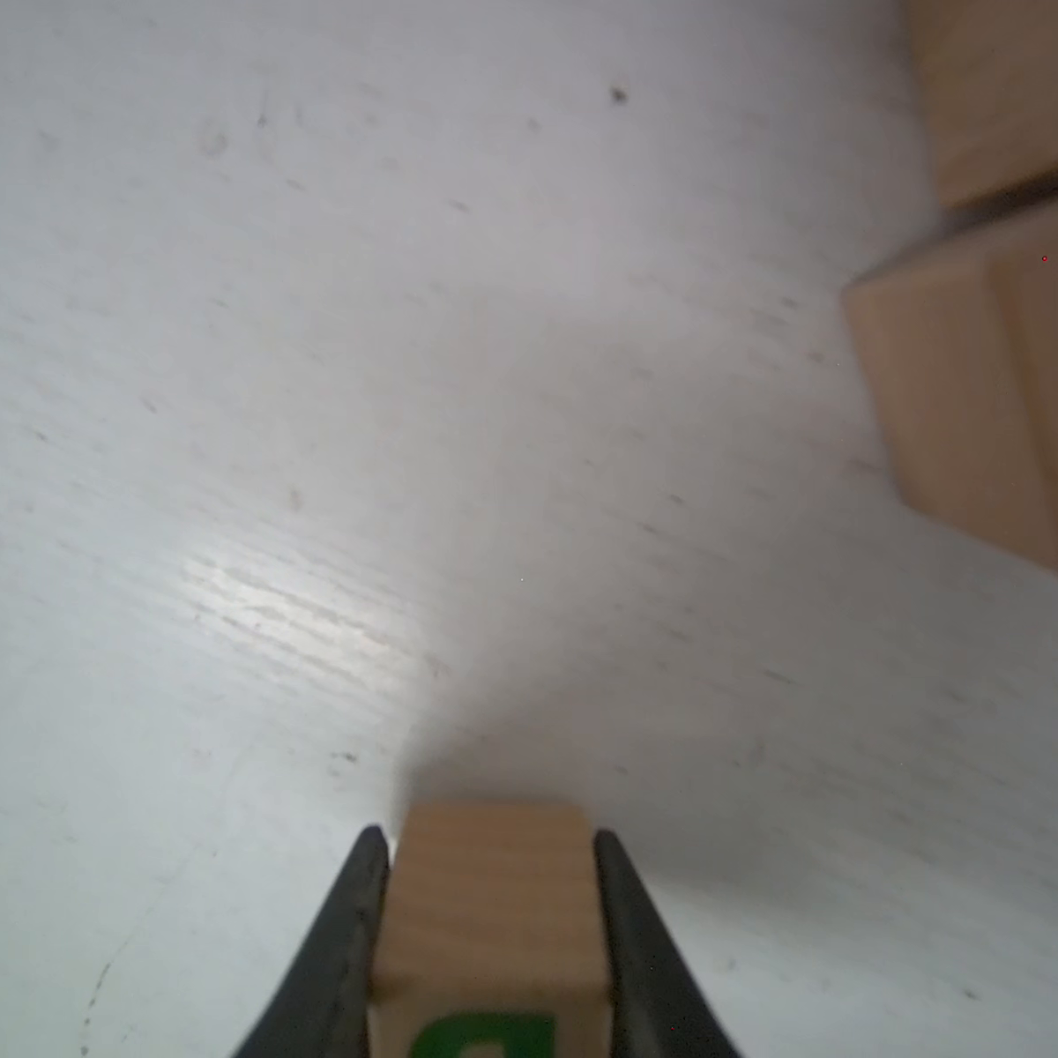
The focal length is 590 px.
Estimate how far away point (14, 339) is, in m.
0.090
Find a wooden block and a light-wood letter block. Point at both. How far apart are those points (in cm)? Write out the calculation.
Wooden block: pixel (490, 972), depth ~ 7.0 cm
Light-wood letter block: pixel (1048, 82), depth ~ 5.5 cm
Gap across the image ~ 10.2 cm
Depth gap = 7.0 - 5.5 = 1.5 cm
Distance = sqrt(gap across the image**2 + depth gap**2) = sqrt(10.2**2 + 1.5**2) = 10.3 cm
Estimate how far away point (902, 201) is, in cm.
7.5
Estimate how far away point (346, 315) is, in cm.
8.5
